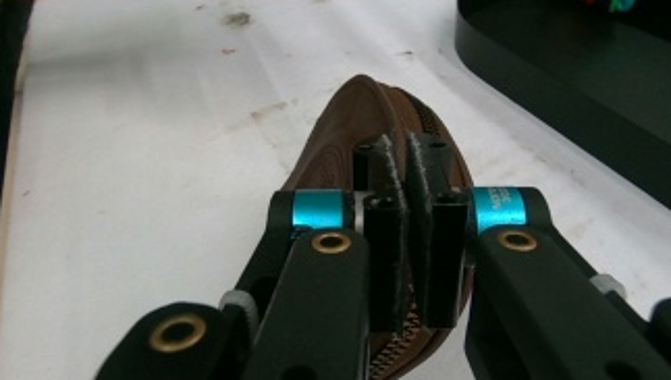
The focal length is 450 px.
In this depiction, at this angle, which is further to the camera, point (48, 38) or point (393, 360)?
point (48, 38)

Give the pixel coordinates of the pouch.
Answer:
[347, 136]

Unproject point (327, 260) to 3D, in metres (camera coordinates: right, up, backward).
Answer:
(-0.001, -0.011, -0.071)

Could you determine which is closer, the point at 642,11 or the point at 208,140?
the point at 208,140

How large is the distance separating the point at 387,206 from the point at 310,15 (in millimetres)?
326

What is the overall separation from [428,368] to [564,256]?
0.106 m

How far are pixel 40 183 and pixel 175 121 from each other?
3.20 inches

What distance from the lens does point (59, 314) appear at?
0.645 ft

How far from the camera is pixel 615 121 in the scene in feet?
0.675

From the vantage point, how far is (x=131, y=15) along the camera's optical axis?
1.371 feet

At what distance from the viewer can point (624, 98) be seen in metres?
0.259

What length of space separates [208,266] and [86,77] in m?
0.220

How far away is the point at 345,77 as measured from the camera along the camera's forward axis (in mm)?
306

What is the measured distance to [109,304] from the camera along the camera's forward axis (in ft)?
0.648

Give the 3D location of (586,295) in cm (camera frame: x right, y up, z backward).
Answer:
(3.5, -1.5, -6.0)

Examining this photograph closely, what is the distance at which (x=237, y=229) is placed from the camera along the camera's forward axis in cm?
22.0

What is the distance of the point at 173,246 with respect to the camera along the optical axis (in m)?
0.217

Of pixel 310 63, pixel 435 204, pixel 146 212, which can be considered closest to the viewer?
pixel 435 204
